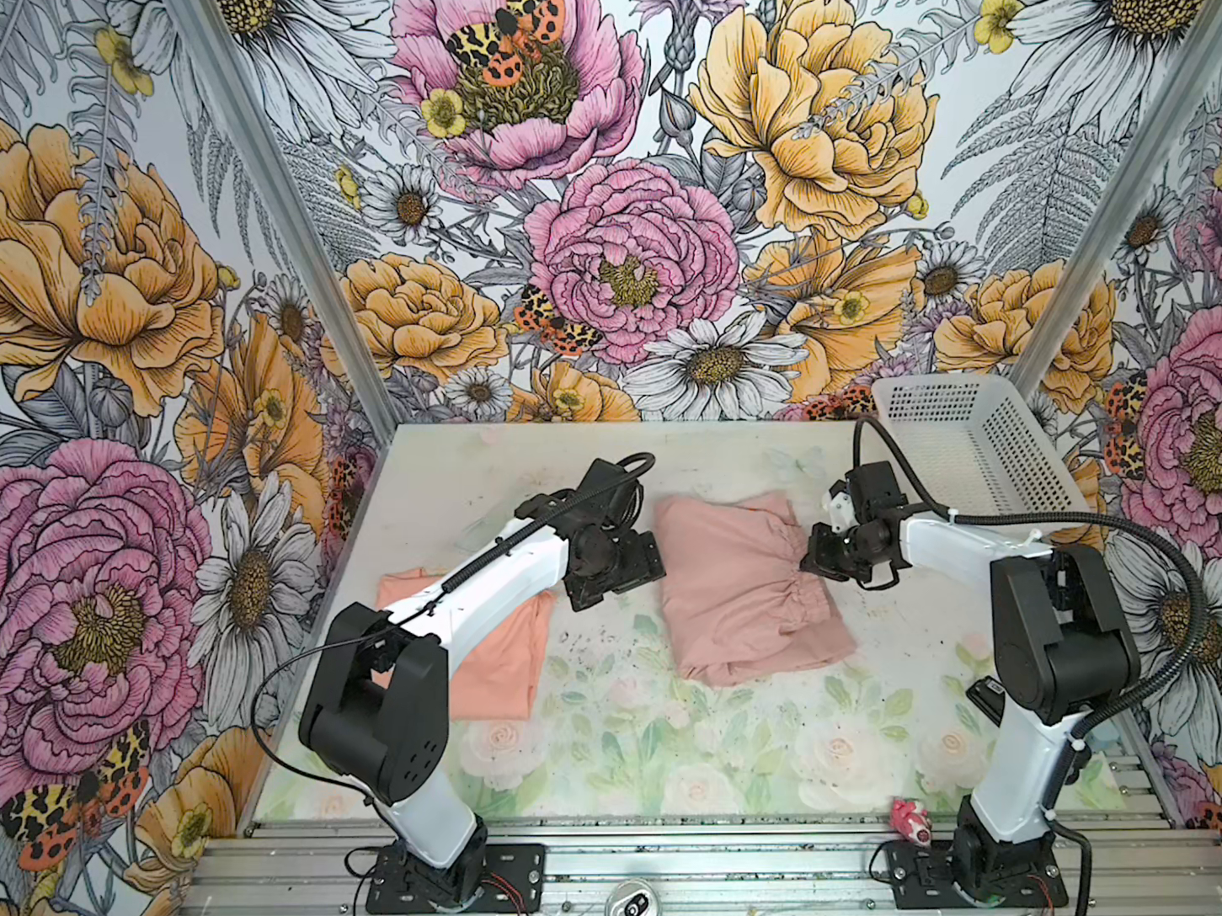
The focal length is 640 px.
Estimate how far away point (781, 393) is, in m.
1.224
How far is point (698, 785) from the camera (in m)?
0.824
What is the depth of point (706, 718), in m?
0.881
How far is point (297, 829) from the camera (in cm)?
81.3
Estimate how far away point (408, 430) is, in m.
1.245
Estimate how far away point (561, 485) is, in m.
1.156
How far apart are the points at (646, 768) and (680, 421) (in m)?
0.665
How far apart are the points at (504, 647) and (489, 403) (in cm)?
51.8
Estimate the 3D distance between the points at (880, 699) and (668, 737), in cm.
30.1
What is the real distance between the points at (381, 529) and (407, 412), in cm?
27.9
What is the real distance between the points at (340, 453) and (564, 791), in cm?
68.7
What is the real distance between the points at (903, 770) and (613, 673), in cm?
40.9
